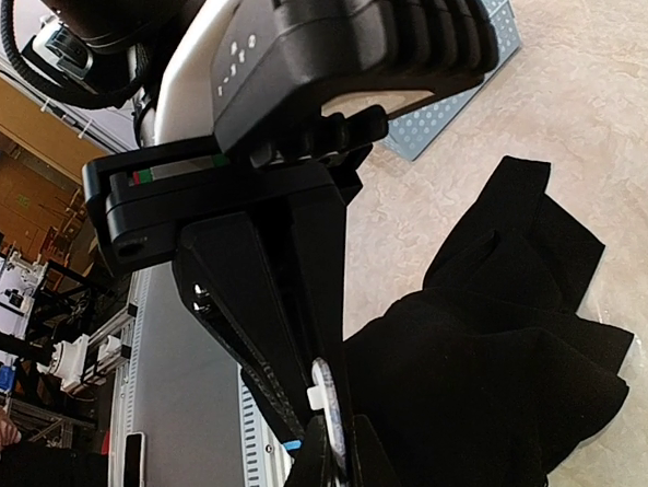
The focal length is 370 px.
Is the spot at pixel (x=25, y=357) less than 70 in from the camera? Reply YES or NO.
YES
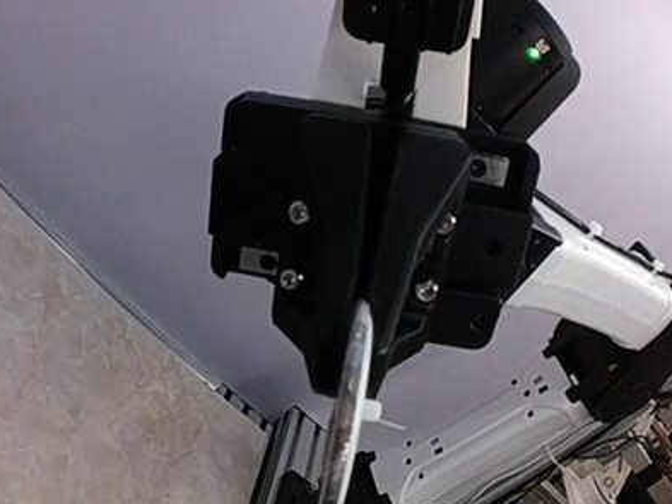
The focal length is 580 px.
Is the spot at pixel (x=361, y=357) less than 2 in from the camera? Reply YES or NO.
NO
